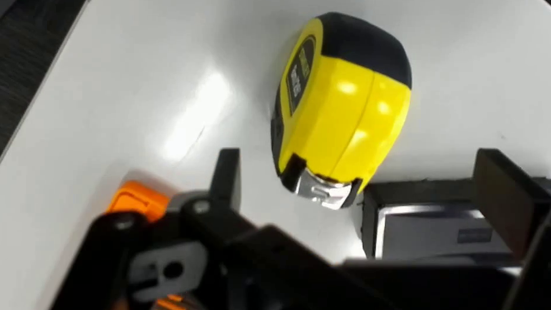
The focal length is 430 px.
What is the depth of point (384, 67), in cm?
17.8
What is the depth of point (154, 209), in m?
0.258
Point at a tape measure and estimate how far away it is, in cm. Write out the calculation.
Location: (344, 86)
Edges: (301, 196), (373, 25)
Span in pixels = √((373 - 301)² + (196 - 25)²) = 186 px
Real span ≈ 8.2 cm
Depth = focal length × real span / span in pixels = 430 × 8.2 / 186 = 19.0 cm
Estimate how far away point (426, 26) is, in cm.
24.6
